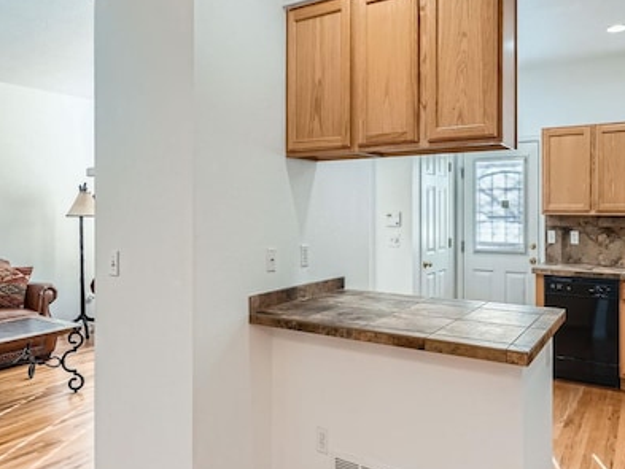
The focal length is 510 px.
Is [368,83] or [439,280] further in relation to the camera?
[439,280]

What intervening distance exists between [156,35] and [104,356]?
152 centimetres

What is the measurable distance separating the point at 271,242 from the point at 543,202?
115 inches

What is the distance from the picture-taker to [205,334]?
2.22 meters

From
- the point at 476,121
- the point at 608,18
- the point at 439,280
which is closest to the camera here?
the point at 476,121

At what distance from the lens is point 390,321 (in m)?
2.23

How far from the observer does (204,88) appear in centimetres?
216

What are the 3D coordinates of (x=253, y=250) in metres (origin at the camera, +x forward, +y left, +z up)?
(2.45, 0.28, -0.07)

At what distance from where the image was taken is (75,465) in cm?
298

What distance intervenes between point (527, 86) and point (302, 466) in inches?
161

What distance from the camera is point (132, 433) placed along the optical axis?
7.91 ft

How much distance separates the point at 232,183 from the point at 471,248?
3.73 metres

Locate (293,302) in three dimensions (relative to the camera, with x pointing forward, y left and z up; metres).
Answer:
(2.65, 0.09, -0.35)

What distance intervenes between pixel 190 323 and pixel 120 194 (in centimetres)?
73

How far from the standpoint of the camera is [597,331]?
13.0ft

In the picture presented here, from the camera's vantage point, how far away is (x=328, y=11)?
2449 mm

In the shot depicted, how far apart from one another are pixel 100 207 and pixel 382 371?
1.54 meters

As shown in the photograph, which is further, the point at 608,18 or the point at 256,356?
the point at 608,18

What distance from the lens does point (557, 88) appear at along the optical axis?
4644 mm

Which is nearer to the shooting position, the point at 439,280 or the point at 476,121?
the point at 476,121

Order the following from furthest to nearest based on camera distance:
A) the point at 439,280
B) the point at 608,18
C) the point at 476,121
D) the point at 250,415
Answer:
the point at 439,280 → the point at 608,18 → the point at 250,415 → the point at 476,121

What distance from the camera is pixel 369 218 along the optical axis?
130 inches

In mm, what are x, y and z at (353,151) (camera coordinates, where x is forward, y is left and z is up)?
(2444, -205, 406)
